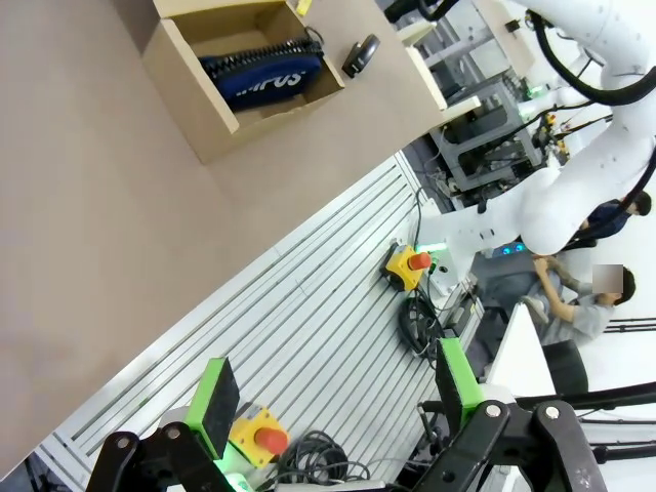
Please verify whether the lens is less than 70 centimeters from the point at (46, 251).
yes
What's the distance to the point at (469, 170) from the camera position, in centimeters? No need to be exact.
263 centimeters
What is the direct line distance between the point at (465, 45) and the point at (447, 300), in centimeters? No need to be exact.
182 centimeters
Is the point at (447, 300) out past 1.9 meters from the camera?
no
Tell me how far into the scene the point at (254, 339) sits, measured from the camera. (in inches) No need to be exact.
24 inches
